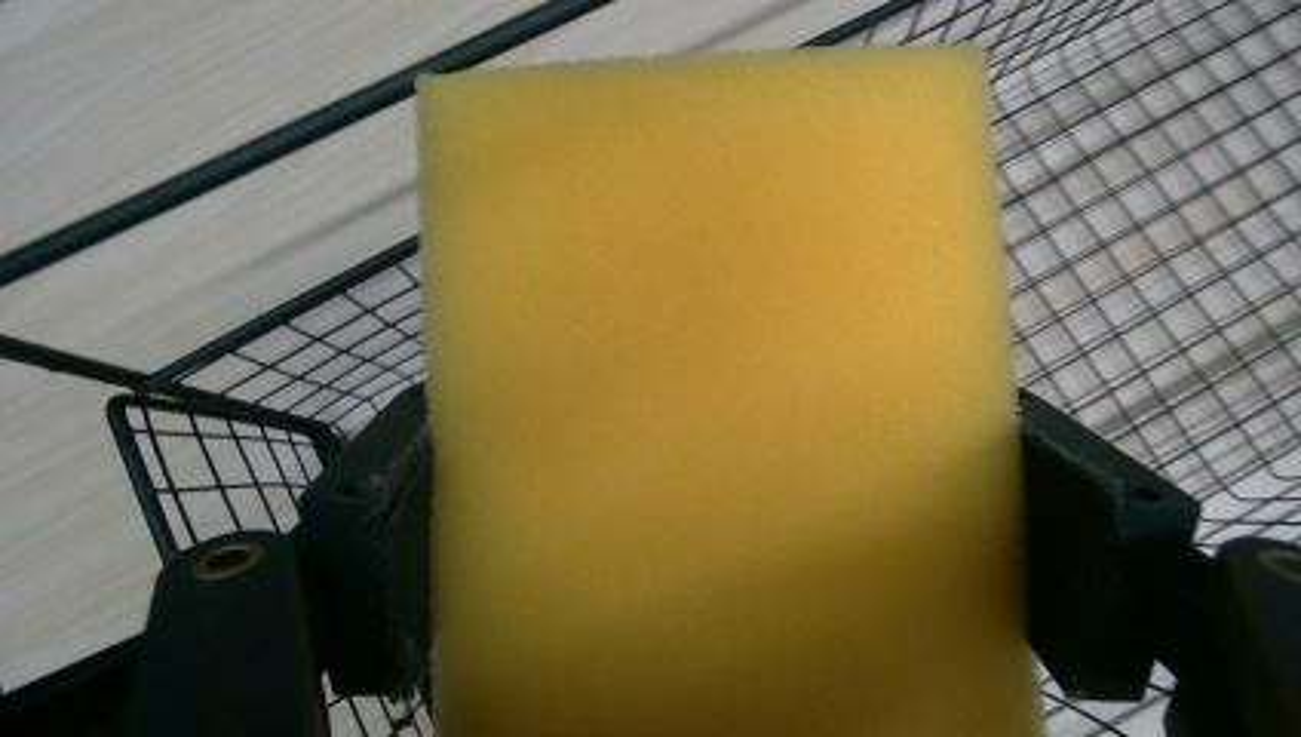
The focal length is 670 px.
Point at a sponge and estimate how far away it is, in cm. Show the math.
Pixel: (719, 336)
Endpoints: (430, 407), (1013, 390)
Size in the image = √((1013 − 430)² + (407 − 390)²) = 583 px
True size ≈ 6.5 cm
Distance = focal length × true size / size in the image = 670 × 6.5 / 583 = 7.5 cm
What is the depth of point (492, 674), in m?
0.073
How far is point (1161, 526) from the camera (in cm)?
6.4
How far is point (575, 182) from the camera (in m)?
0.072
